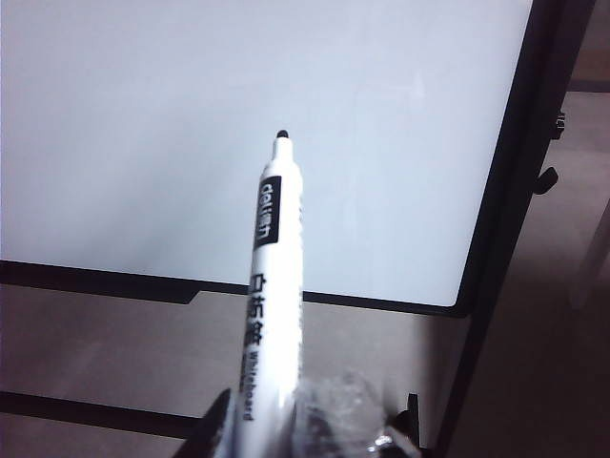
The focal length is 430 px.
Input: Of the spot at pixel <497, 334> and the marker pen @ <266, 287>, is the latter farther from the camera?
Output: Nope
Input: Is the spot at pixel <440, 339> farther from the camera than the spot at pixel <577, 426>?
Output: Yep
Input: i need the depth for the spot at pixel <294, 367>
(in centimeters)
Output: Approximately 10.3 centimeters
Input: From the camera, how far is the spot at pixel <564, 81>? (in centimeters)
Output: Approximately 32.7 centimeters
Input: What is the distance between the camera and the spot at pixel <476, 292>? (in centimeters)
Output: Approximately 47.9 centimeters
